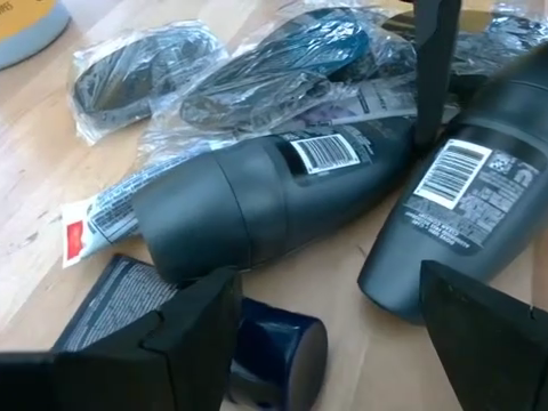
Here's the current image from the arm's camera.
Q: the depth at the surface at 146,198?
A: About 4.7 in.
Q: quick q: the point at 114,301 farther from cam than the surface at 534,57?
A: yes
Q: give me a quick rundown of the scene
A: A light wooden surface holds a jumble of toiletry-style items, including two dark bottles with white barcodes, a tube and a dark blue cylinder. Several dark items in clear plastic wrap sit towards the back. Black gripper parts show along the bottom edge.
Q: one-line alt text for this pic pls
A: Dark barcoded bottles, a tube and plastic-wrapped items cluttered on a wooden surface, seen past a black gripper.
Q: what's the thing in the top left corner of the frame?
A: It's part of a rounded container, grey with a yellow-orange area, mostly cut off by the frame.
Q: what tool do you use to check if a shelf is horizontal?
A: A spirit level
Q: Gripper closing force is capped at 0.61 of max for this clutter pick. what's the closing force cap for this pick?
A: It's capped at 0.61 of max.
